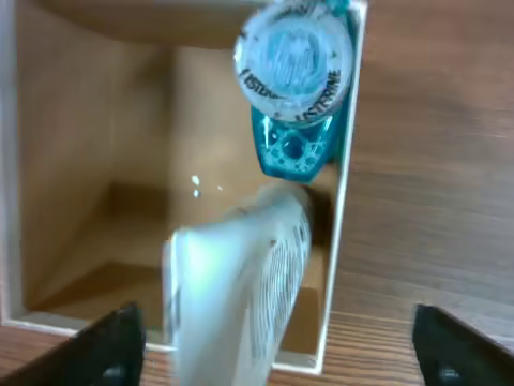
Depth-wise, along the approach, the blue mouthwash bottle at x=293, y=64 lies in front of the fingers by 4.4 cm.
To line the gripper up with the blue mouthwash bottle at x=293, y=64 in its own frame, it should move 0.2 cm right and 6.2 cm up.
